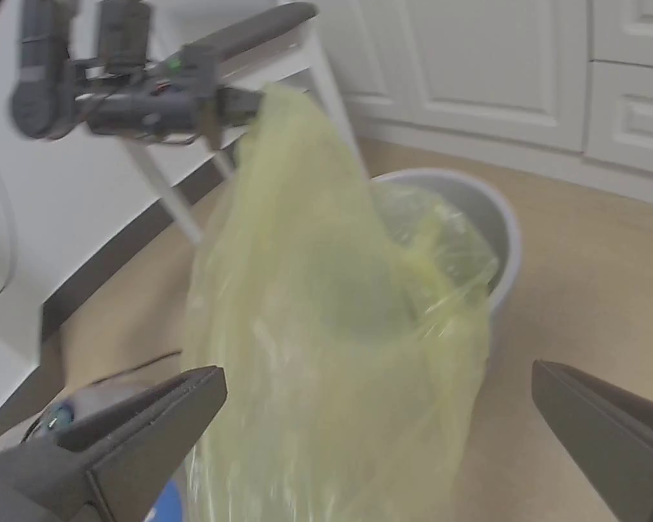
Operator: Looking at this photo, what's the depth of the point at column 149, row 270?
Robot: 36.7 in.
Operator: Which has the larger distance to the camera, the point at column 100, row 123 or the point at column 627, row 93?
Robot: The point at column 627, row 93, I'd say.
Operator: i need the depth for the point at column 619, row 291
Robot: The camera is 15.2 in from the point at column 619, row 291.
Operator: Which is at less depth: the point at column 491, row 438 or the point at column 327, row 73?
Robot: Should be the point at column 491, row 438.
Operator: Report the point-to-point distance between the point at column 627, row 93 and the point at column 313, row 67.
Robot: About 19.4 in apart.
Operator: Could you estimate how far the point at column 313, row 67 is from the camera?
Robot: 18.2 in from the camera.
